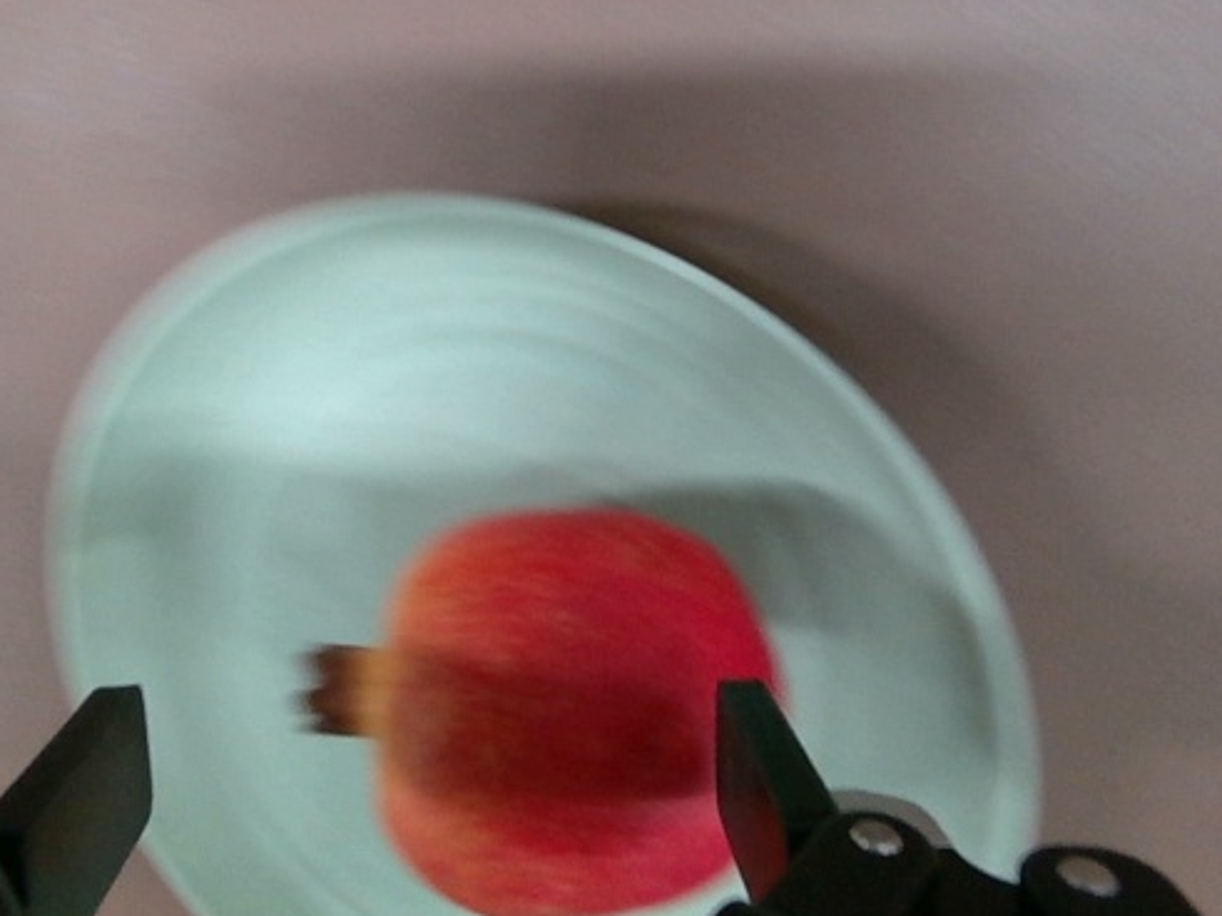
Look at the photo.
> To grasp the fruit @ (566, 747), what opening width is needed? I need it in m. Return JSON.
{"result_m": 0.080}
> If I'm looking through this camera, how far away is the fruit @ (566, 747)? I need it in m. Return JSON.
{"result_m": 0.166}
